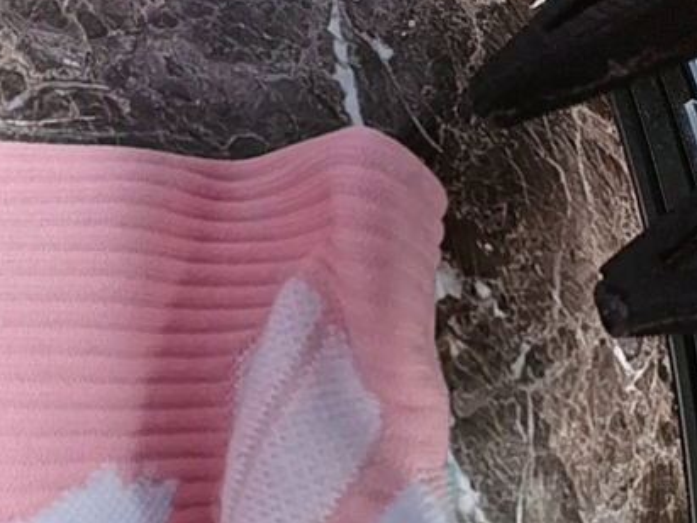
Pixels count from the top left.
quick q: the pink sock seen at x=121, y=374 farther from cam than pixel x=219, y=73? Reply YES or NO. NO
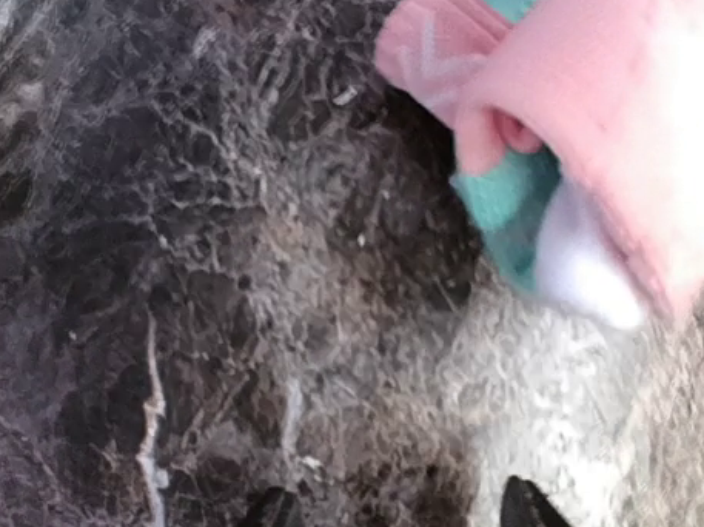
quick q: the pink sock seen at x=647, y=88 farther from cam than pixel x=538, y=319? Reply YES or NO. NO
